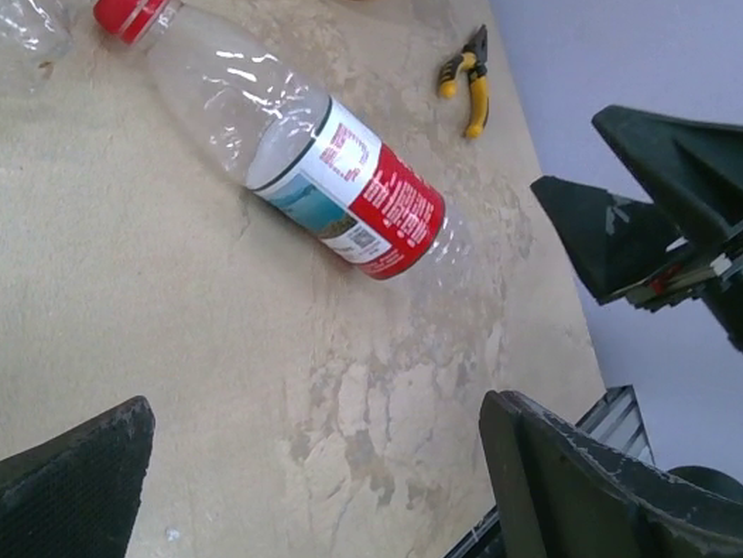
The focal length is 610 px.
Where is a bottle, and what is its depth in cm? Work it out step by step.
Position in the image: (281, 136)
Edge pixels: (246, 187), (320, 87)
Apparent size = sqrt((320 - 246)^2 + (187 - 87)^2) = 124 px
True size: about 6.1 cm
Distance from the camera = focal length * true size / apparent size = 610 * 6.1 / 124 = 30.0 cm
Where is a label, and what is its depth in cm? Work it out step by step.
Position in the image: (348, 191)
Edge pixels: (322, 242), (396, 156)
Apparent size = sqrt((396 - 322)^2 + (242 - 156)^2) = 113 px
True size: about 5.9 cm
Distance from the camera = focal length * true size / apparent size = 610 * 5.9 / 113 = 31.8 cm
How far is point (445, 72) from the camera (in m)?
0.512
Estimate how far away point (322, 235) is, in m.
0.324
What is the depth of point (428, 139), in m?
0.481
